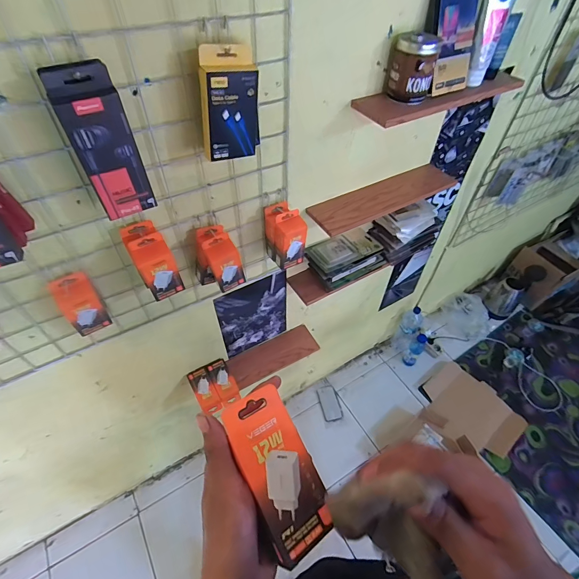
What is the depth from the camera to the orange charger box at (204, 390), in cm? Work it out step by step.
Opposite edges: (196, 369), (214, 413)
Actual size across the view ≈ 13.3 cm
Size in pixels = √((214 − 196)² + (413 − 369)²) = 48 px
Focal length ≈ 340 px
Distance from the camera = focal length × actual size ÷ size in pixels = 340 × 13.3 ÷ 48 = 94.2 cm
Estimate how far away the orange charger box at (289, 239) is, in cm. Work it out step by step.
Opposite edges: (290, 210), (286, 269)
Actual size across the view ≈ 12.4 cm
Size in pixels = √((290 − 286)² + (269 − 210)²) = 59 px
Distance from the camera = focal length × actual size ÷ size in pixels = 340 × 12.4 ÷ 59 = 71.5 cm
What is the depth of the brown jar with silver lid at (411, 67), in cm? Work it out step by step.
Opposite edges: (420, 31), (403, 102)
Actual size across the view ≈ 13.3 cm
Size in pixels = √((420 − 403)² + (102 − 31)²) = 73 px
Distance from the camera = focal length × actual size ÷ size in pixels = 340 × 13.3 ÷ 73 = 61.9 cm
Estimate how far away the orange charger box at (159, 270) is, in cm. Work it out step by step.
Opposite edges: (143, 236), (172, 295)
Actual size across the view ≈ 11.3 cm
Size in pixels = √((172 − 143)² + (295 − 236)²) = 66 px
Distance from the camera = focal length × actual size ÷ size in pixels = 340 × 11.3 ÷ 66 = 58.2 cm
